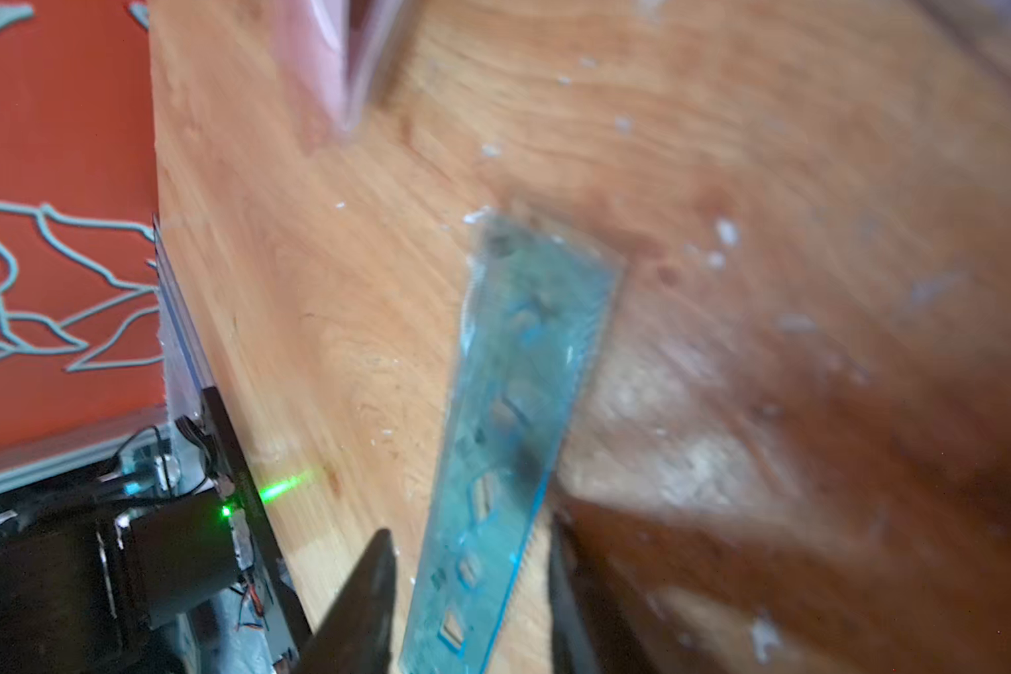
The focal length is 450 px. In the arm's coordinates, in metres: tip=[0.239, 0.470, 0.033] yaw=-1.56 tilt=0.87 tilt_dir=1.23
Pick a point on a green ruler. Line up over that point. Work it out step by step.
Green ruler: at (514, 432)
Going straight down, the gripper lands at: (523, 521)
Offset right in the image ≈ -0.003 m
Offset up in the image ≈ 0.020 m
Image right, in the arm's axes = (cos(yaw), sin(yaw)) = (cos(-1.56), sin(-1.56)) = (0.011, -1.000)
Image up, in the arm's axes = (-sin(yaw), cos(yaw)) = (1.000, 0.011)
Move = offset right × image right + offset up × image up = -0.003 × (0.011, -1.000) + 0.020 × (1.000, 0.011) = (0.020, 0.003) m
Goal = tip + move = (0.239, 0.470) + (0.020, 0.003) = (0.259, 0.473) m
Length of the move = √(0.020² + 0.003²) = 0.02022 m
Lined up before moving (within 0.02 m)? 0.02022 ≥ 0.02, so no
